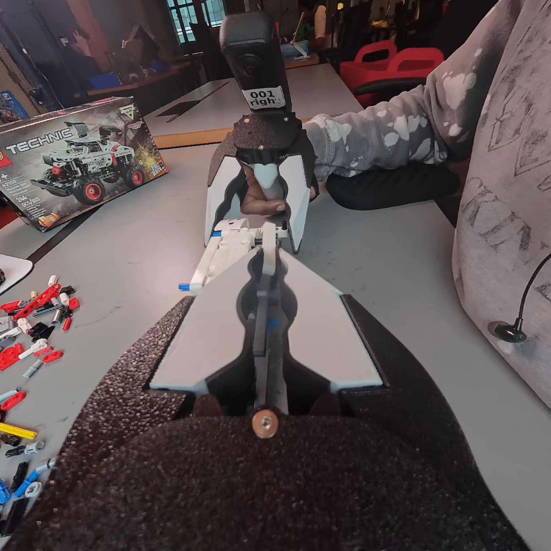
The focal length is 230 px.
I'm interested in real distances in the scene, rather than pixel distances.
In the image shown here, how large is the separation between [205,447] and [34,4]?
423.7 cm

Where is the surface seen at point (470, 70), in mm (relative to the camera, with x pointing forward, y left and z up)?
(256, -215, 227)

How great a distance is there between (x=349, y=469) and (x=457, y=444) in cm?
2.8

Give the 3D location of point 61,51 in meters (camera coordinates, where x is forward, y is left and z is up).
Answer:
(2.317, 2.144, 2.247)

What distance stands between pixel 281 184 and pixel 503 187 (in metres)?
0.186

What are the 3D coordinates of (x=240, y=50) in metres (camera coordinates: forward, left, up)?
(0.179, 0.027, 0.174)

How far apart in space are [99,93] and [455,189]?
3.225 meters

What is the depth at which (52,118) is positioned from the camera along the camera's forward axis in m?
0.365

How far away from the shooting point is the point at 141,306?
0.260 metres

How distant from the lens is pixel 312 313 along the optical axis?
8.8 centimetres

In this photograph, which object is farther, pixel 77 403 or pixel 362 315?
pixel 77 403

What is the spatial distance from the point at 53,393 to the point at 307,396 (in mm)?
249

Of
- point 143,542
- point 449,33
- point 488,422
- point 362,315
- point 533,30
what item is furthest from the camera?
point 449,33

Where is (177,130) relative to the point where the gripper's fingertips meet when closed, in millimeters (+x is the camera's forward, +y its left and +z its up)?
(513, 282, 403)

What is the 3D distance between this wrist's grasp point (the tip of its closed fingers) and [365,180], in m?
0.280

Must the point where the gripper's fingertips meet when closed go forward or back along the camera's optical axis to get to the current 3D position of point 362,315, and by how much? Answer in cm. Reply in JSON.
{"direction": "back", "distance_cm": 6.5}

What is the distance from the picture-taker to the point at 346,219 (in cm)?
32.6

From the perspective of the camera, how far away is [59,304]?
0.272 meters

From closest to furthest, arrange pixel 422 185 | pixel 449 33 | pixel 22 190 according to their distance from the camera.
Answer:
pixel 422 185
pixel 22 190
pixel 449 33

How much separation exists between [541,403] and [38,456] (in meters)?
0.354

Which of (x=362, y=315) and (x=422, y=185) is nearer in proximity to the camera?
(x=362, y=315)

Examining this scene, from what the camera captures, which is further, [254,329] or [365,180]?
[365,180]

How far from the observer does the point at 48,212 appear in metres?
0.398

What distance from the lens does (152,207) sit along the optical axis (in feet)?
1.398

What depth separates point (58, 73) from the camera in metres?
2.301

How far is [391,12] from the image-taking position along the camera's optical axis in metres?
4.061

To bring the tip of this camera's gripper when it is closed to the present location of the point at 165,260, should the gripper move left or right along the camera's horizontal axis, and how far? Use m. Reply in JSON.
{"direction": "left", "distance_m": 0.149}
